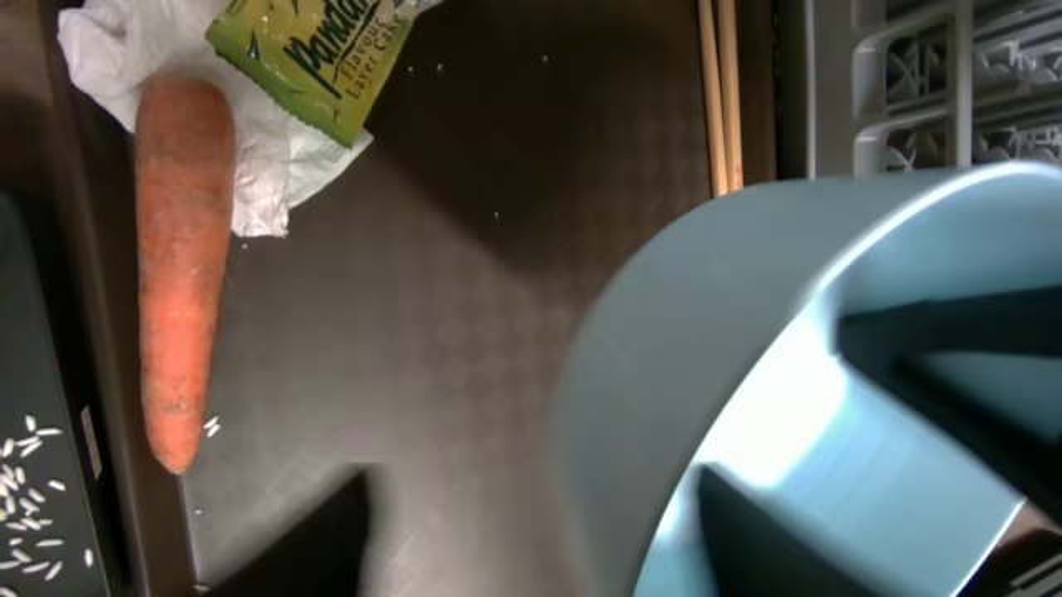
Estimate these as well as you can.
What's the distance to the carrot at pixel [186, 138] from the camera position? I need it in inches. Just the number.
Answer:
6.6
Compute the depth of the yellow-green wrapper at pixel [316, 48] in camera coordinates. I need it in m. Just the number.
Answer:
0.192
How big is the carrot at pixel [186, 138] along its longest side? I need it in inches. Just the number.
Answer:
5.2
